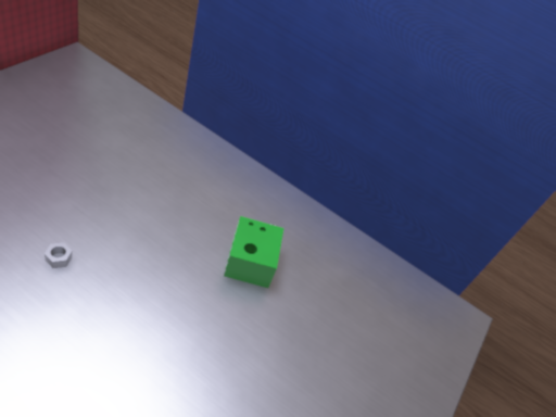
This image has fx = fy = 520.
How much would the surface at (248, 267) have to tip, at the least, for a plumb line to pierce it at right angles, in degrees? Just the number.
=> 90
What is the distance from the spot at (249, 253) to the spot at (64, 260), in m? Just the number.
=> 0.22
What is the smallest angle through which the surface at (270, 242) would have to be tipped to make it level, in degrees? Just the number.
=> 0
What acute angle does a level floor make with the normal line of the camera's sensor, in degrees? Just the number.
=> 45
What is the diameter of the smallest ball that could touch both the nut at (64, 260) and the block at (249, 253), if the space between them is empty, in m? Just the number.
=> 0.18
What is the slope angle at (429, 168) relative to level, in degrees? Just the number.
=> 90
